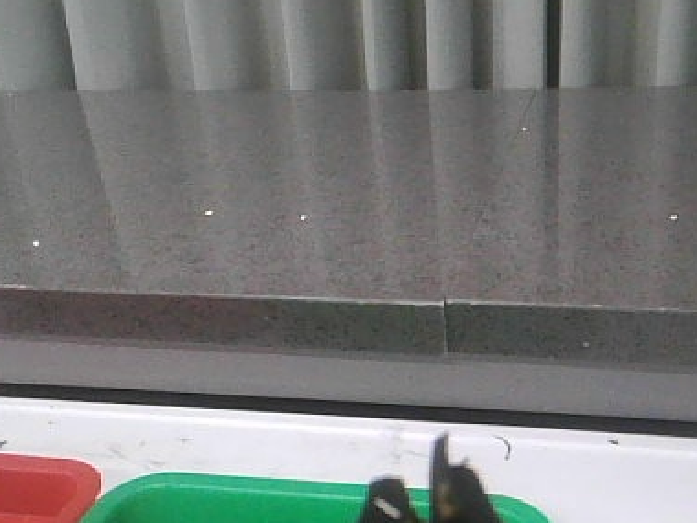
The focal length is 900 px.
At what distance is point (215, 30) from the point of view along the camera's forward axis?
1.228m

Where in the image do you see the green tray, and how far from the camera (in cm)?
(197,518), 53.0 cm

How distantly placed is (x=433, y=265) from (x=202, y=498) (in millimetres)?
229

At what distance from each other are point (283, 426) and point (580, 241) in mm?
256

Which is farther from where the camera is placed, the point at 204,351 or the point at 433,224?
the point at 433,224

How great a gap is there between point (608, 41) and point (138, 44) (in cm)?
63.1

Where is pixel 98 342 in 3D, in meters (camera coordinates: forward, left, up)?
(0.673, 0.182, -0.059)

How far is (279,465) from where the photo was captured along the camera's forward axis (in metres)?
0.596

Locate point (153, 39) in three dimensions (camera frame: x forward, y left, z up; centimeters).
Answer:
(128.6, 26.8, 30.5)

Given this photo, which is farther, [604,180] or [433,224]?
[604,180]

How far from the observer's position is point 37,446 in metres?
0.645

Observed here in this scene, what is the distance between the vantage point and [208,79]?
49.15 inches

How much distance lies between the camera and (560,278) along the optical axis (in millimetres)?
603

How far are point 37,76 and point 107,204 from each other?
0.578 metres

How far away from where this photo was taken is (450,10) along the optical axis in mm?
1147

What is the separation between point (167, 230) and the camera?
75.4cm

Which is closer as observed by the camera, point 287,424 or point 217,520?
point 217,520

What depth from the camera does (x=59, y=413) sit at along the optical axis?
2.250 ft
